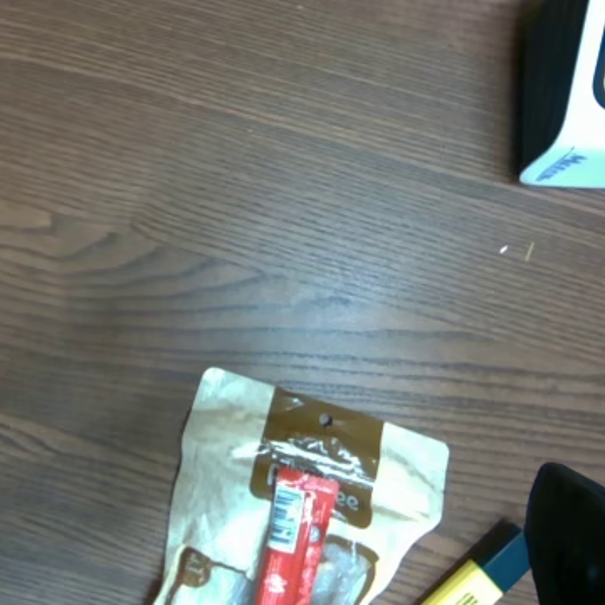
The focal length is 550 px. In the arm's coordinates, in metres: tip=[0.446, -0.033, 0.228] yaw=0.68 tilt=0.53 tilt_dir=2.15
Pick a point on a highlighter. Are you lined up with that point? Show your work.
Highlighter: at (488, 573)
Spot straight below the gripper: (204, 387)
Gap right in the picture ≈ 0.165 m
Gap up in the picture ≈ -0.105 m
Picture right, in the arm's axes = (cos(yaw), sin(yaw)) = (cos(0.68), sin(0.68)) = (0.778, 0.629)
Picture up, in the arm's axes = (-sin(yaw), cos(yaw)) = (-0.629, 0.778)
Move = gap right × picture right + gap up × picture up = 0.165 × (0.778, 0.629) + (-0.105) × (-0.629, 0.778) = (0.194, 0.022) m
Goal = tip + move = (0.446, -0.033) + (0.194, 0.022) = (0.640, -0.011) m
Length of the move = √(0.194² + 0.022²) = 0.195 m
Lined up (within 0.02 m)? 0.195 ≥ 0.02, so no
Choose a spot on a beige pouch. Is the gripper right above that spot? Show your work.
Beige pouch: at (261, 429)
Spot straight below the gripper: (204, 387)
Gap right in the picture ≈ 0.032 m
Gap up in the picture ≈ -0.022 m
Picture right, in the arm's axes = (cos(yaw), sin(yaw)) = (cos(0.68), sin(0.68)) = (0.778, 0.629)
Picture up, in the arm's axes = (-sin(yaw), cos(yaw)) = (-0.629, 0.778)
Move = gap right × picture right + gap up × picture up = 0.032 × (0.778, 0.629) + (-0.022) × (-0.629, 0.778) = (0.039, 0.003) m
Goal = tip + move = (0.446, -0.033) + (0.039, 0.003) = (0.485, -0.030) m
Length of the move = √(0.039² + 0.003²) = 0.039 m
Lined up (within 0.02 m)? 0.039 ≥ 0.02, so no
